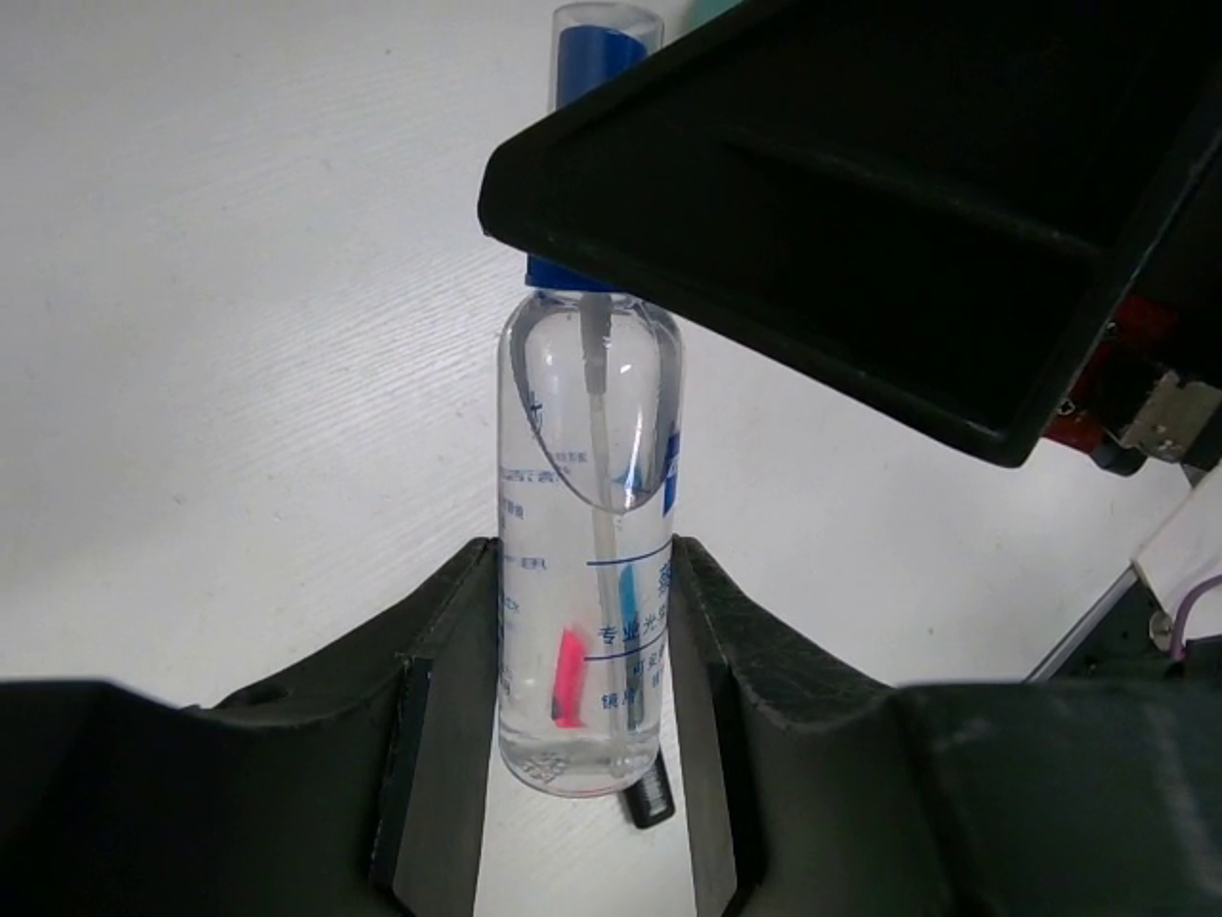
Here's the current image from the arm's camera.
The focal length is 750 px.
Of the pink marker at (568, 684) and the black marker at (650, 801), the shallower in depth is the pink marker.
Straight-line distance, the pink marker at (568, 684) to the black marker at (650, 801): 0.29 m.
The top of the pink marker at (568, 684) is 0.26 m above the table.
